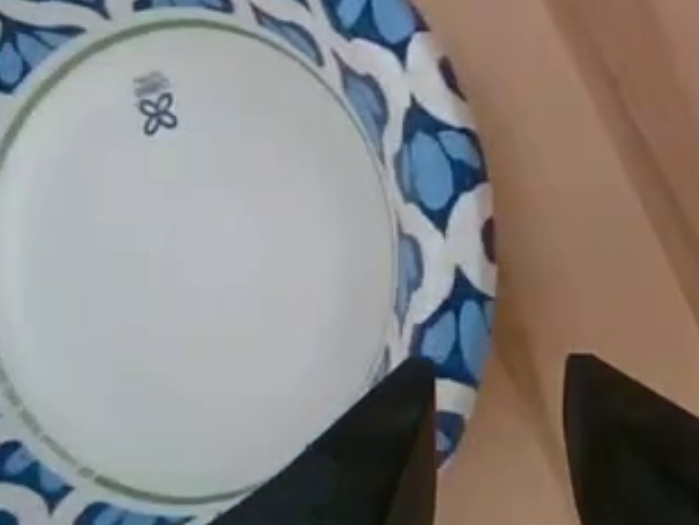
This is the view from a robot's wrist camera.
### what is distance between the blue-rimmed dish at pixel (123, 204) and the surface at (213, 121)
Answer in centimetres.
Around 3.6 cm

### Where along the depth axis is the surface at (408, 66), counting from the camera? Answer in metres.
Around 0.149 m

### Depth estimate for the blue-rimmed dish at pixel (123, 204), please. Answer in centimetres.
Around 21.4 cm

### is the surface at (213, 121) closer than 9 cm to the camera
No

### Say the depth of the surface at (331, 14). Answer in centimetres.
Around 15.8 cm

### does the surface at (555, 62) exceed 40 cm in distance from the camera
No

